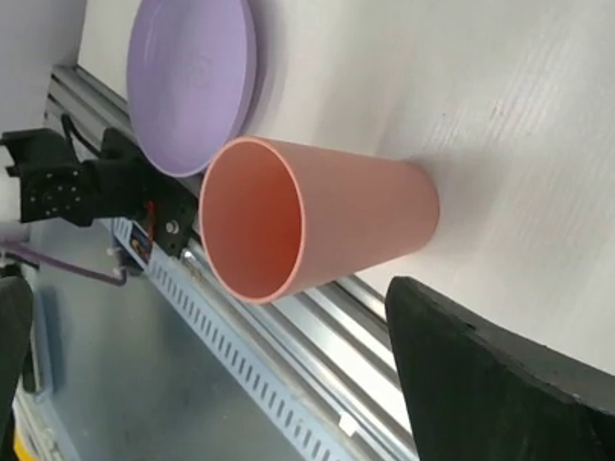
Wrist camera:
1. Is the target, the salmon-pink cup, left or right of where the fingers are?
Right.
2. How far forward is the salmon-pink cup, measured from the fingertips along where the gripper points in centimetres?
8.6 centimeters.
